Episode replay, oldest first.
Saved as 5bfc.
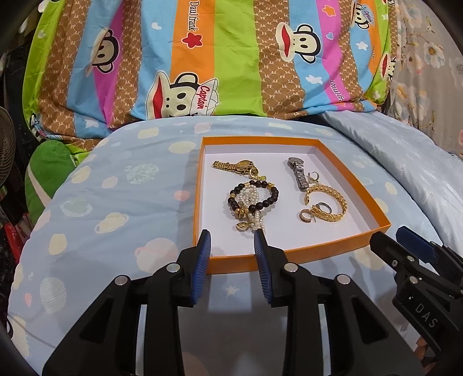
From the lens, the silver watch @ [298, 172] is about 0.24 m away.
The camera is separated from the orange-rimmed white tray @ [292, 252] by 0.13 m.
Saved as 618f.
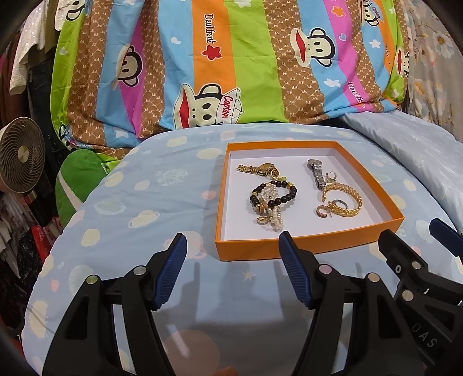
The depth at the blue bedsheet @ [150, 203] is 0.24 m.
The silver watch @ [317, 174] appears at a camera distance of 0.25 m.
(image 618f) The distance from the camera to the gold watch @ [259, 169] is 0.27 m.
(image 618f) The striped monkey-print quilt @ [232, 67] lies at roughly 0.49 m from the camera.
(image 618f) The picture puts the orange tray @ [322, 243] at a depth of 0.14 m.
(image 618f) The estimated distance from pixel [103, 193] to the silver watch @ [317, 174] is 0.37 m.
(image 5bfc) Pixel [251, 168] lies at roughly 0.25 m from the camera.
